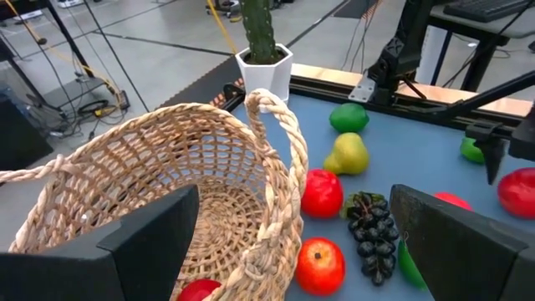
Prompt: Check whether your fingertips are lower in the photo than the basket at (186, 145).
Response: yes

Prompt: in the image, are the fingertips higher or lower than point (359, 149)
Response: lower

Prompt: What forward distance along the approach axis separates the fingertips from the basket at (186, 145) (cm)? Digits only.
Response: 34.7

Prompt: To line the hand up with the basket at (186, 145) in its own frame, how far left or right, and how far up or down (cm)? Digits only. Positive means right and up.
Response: (-15.5, -9.3)

